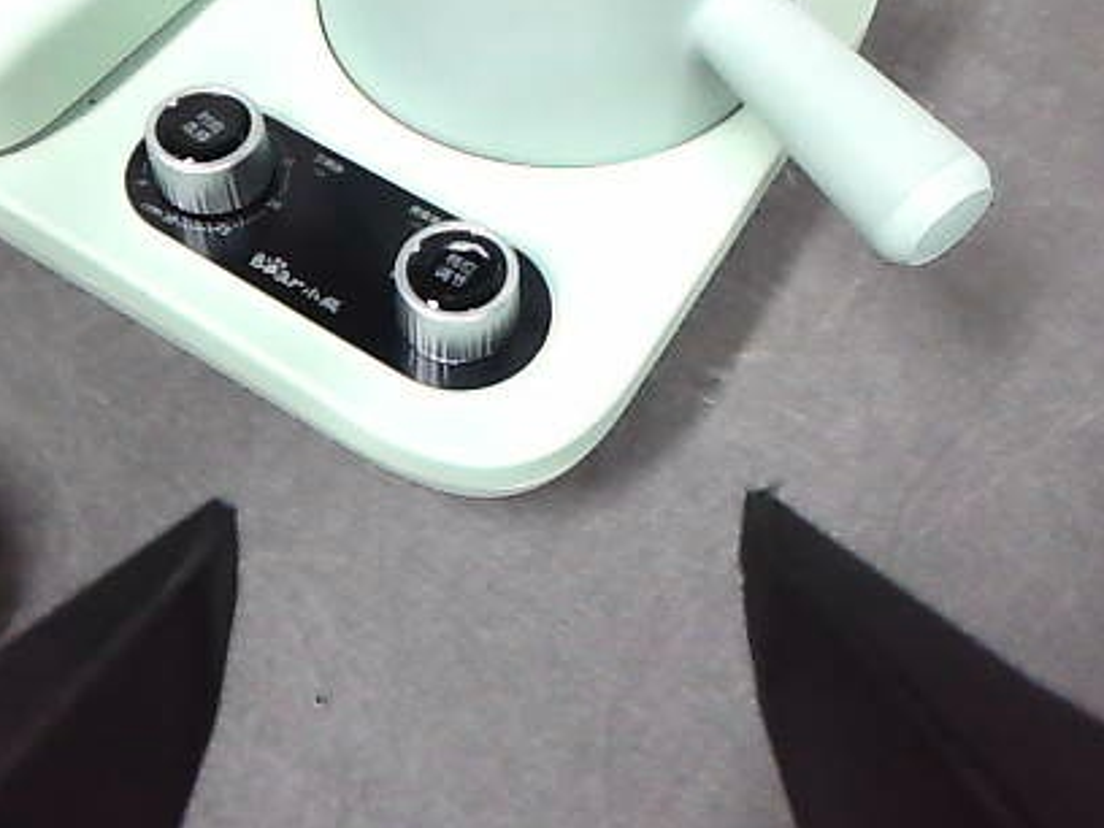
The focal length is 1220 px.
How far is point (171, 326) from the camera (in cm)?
34.1
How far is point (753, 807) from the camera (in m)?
0.313
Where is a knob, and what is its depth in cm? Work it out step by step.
Pixel: (455, 269)
Endpoints: (455, 223), (455, 363)
Span in pixels = 363 - 223 = 140 px
Real span ~ 3.8 cm
Distance = focal length * real span / span in pixels = 1220 * 3.8 / 140 = 33.1 cm
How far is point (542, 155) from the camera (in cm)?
35.7
